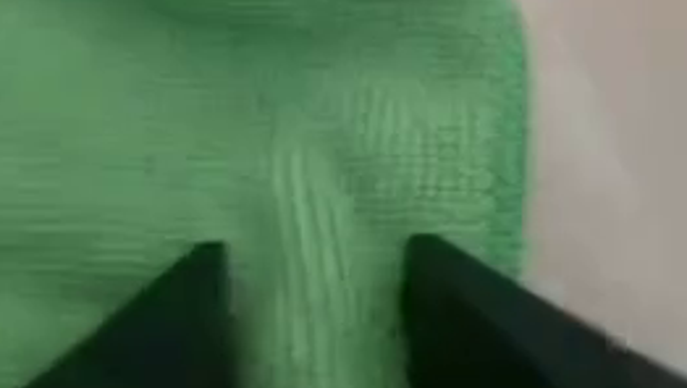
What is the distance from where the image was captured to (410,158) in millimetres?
104

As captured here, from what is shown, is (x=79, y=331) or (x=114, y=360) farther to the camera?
(x=79, y=331)

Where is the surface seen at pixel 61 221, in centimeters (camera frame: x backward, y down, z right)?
(-10.2, 0.3, -3.5)

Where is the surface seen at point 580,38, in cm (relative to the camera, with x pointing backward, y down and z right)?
(-10.4, -1.9, 2.8)

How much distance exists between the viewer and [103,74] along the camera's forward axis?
107 mm

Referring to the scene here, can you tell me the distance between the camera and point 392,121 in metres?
0.105

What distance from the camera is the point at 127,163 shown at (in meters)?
0.105

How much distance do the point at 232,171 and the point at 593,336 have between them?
46 millimetres

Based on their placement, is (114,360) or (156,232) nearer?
(114,360)

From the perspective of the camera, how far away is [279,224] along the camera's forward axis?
102 millimetres

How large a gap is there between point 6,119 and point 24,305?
2.4cm

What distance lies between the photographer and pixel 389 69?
0.107m

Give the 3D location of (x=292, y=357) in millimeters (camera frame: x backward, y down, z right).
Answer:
(-96, 18, -6)

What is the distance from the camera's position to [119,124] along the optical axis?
0.106 metres

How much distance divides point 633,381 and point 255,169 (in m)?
0.050

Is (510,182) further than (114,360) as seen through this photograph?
Yes

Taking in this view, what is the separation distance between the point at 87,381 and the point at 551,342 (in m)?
0.041

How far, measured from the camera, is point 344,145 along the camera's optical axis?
4.15 inches

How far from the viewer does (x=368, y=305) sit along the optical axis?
9.9 centimetres

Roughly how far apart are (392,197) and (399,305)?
0.013 m

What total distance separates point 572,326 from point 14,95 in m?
0.072
